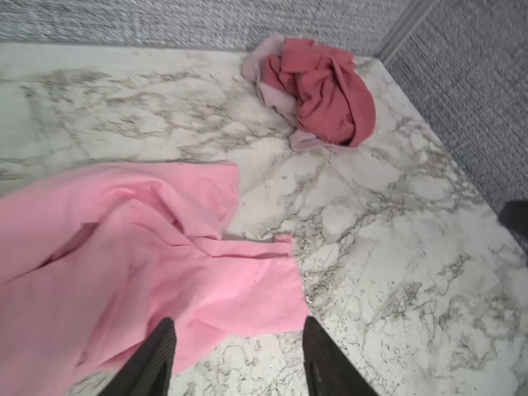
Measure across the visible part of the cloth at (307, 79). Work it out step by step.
Physical span ≈ 25.1 cm
Edges: (278, 36), (352, 147)
Span in pixels = √((352 - 278)² + (147 - 36)²) = 133 px
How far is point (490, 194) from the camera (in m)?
0.51
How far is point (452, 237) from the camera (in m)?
0.40
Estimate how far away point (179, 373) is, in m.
0.22
